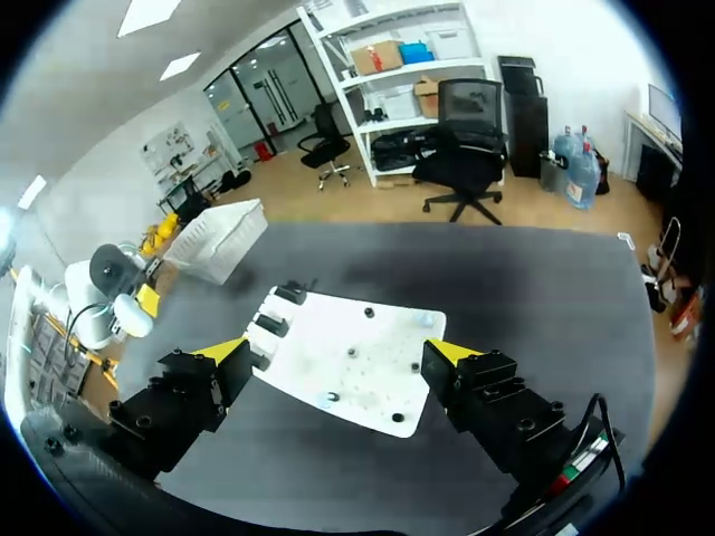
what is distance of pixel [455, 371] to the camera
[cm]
7.4 cm

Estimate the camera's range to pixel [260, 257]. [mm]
524 mm

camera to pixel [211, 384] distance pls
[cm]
6.4 cm

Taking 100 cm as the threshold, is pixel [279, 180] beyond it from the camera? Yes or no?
Yes

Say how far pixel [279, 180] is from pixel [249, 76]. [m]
2.422 m

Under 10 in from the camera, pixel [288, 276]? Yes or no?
No

